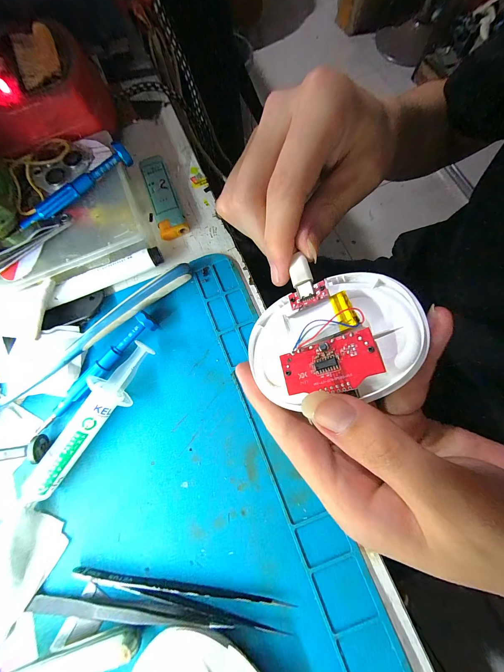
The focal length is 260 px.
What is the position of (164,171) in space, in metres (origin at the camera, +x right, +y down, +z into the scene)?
(-0.075, -0.141, 0.214)

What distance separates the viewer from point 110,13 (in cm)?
20.9

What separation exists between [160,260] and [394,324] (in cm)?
16.4

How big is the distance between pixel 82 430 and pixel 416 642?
0.226m

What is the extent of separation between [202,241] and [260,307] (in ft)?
0.243

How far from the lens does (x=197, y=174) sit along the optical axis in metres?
0.221

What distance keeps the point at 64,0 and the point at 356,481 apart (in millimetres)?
388

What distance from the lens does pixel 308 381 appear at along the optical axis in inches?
4.71

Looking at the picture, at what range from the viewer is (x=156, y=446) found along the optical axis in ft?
0.585

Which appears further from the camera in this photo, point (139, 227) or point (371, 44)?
point (371, 44)

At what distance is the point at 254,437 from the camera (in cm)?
17.4

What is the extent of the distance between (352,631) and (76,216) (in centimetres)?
31.4

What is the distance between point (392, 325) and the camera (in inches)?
4.52

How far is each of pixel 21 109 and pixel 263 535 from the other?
1.083 feet

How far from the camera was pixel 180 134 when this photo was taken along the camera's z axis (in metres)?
0.228

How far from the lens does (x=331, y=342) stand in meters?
0.118

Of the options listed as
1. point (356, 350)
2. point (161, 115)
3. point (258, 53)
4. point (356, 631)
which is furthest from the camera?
point (258, 53)

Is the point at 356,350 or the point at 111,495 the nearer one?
the point at 356,350

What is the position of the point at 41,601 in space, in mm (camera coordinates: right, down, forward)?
(-127, 158, 159)

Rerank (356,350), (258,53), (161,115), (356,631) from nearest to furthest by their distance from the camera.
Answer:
(356,350)
(356,631)
(161,115)
(258,53)

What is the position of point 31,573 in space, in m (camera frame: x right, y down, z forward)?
(-0.135, 0.145, 0.161)

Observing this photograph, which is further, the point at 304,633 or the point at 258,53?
the point at 258,53

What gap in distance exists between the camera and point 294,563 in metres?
0.159
